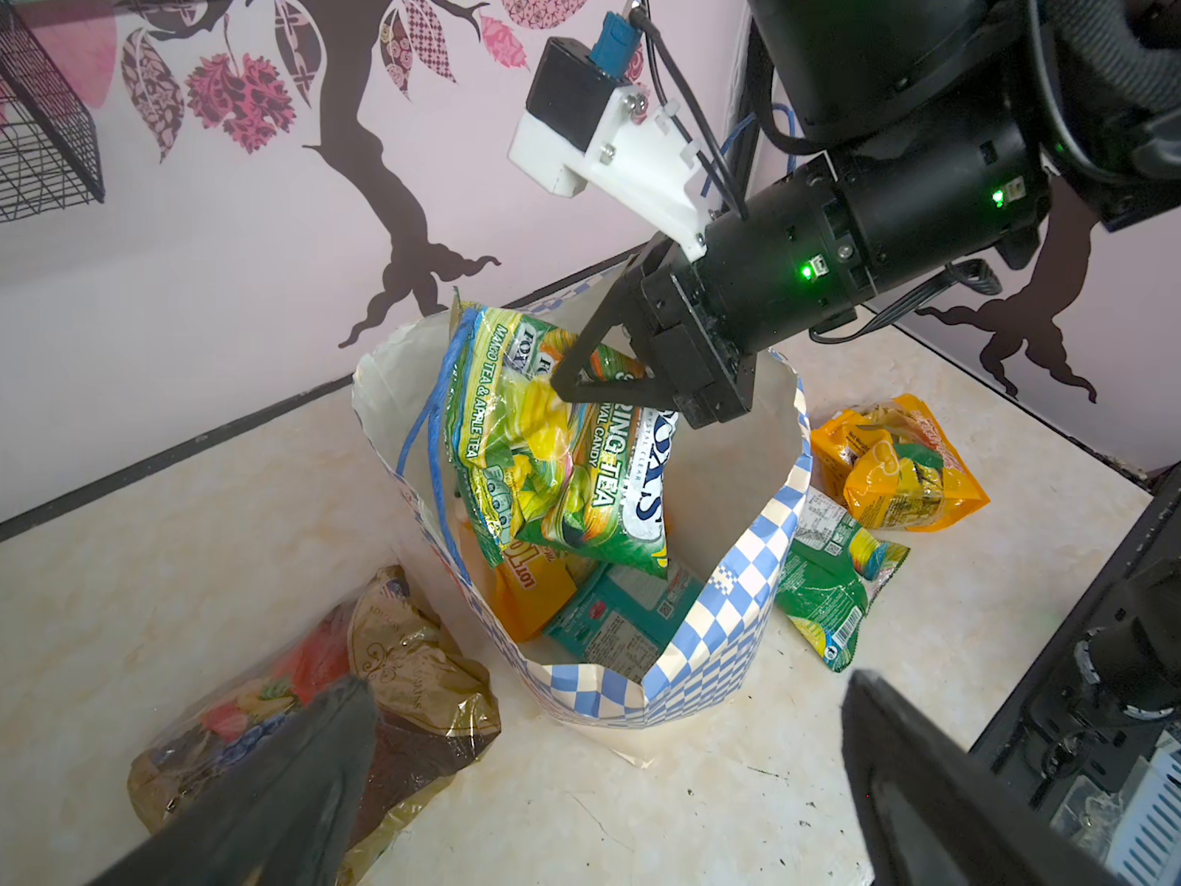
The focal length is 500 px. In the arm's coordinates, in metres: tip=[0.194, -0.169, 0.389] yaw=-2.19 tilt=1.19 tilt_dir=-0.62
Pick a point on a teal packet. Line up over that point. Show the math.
Teal packet: pixel (625, 613)
Spot straight below the gripper: (603, 841)
Gap right in the image ≈ 0.022 m
Gap up in the image ≈ 0.152 m
Image right, in the arm's axes = (cos(yaw), sin(yaw)) = (cos(-2.19), sin(-2.19)) = (-0.580, -0.814)
Image up, in the arm's axes = (-sin(yaw), cos(yaw)) = (0.814, -0.580)
Move = gap right * image right + gap up * image up = 0.022 * (-0.580, -0.814) + 0.152 * (0.814, -0.580) = (0.111, -0.106) m
Target = tip + move = (0.194, -0.169) + (0.111, -0.106) = (0.305, -0.275) m
Distance to move = sqrt(0.111^2 + (-0.106)^2) = 0.153 m
Lined up before the move (within 0.02 m)? 0.153 >= 0.02, so no
